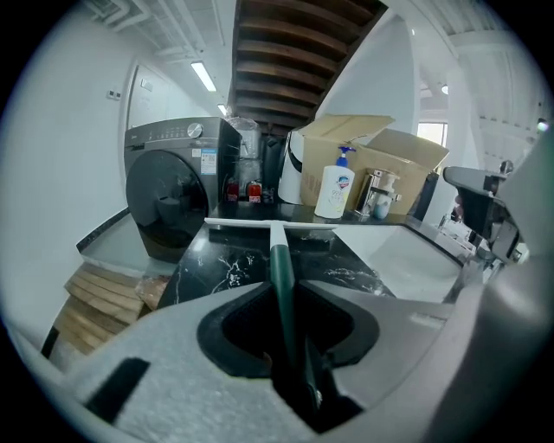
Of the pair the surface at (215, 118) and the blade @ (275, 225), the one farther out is the surface at (215, 118).
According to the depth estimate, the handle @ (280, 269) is 10.9 centimeters from the camera.
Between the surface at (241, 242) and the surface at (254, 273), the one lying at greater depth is the surface at (241, 242).
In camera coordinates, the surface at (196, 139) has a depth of 43.6 centimeters.
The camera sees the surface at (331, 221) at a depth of 35.2 centimeters.
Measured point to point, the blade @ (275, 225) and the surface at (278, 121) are 230.5 centimeters apart.
